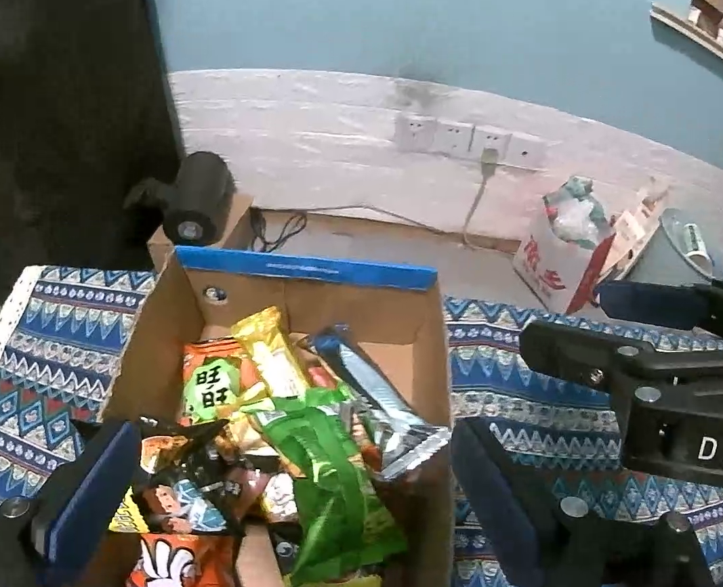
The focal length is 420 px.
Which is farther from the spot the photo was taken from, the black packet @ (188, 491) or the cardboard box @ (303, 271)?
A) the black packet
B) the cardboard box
B
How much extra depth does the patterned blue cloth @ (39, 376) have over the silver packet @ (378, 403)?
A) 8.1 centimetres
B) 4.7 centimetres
A
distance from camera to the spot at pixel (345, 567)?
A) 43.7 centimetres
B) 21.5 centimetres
B
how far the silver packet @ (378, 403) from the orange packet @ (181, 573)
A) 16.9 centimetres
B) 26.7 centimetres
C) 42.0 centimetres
A
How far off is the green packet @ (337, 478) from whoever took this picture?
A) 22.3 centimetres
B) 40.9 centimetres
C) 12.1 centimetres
A
